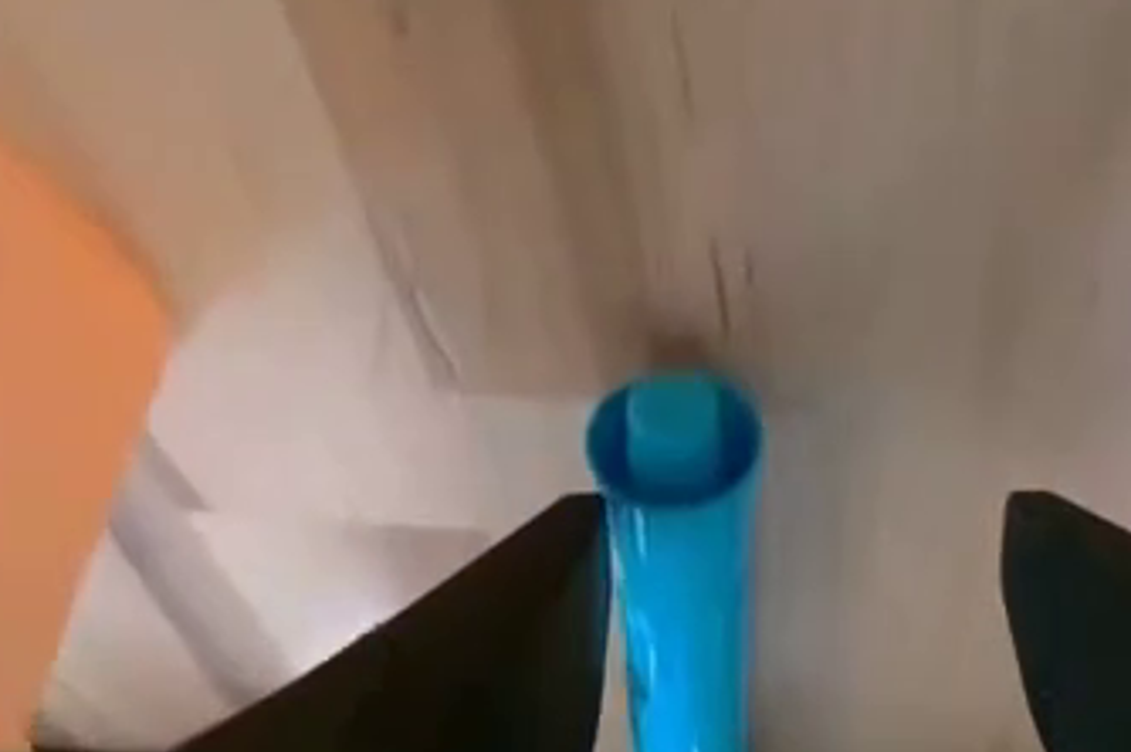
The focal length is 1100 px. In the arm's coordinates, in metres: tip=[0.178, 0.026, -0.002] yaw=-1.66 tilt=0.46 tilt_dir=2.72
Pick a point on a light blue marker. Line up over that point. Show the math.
Light blue marker: pixel (675, 431)
Where the gripper would land: (835, 402)
Error right in the picture: about -0.016 m
Error up in the picture: about 0.009 m (measured parallel to the ground, though from here the point appears below the landing spot)
Picture right, in the arm's axes = (cos(yaw), sin(yaw)) = (cos(-1.66), sin(-1.66)) = (-0.089, -0.996)
Picture up, in the arm's axes = (-sin(yaw), cos(yaw)) = (0.996, -0.089)
Move = error right * picture right + error up * picture up = -0.016 * (-0.089, -0.996) + 0.009 * (0.996, -0.089) = (0.010, 0.015) m
New position = tip + move = (0.178, 0.026) + (0.010, 0.015) = (0.188, 0.041) m
Distance to move = sqrt(0.010^2 + 0.015^2) = 0.018 m
Lined up to begin with (within 0.02 m)? 0.018 < 0.02, so yes
